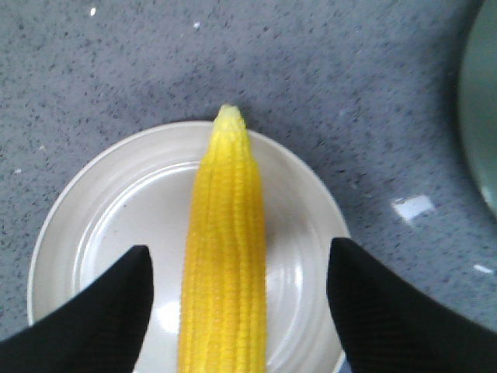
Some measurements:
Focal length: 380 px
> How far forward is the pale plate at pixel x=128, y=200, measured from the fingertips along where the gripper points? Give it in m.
roughly 0.130 metres
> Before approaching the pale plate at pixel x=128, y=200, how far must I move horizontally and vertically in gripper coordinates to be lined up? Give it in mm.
left: 72 millimetres, down: 40 millimetres
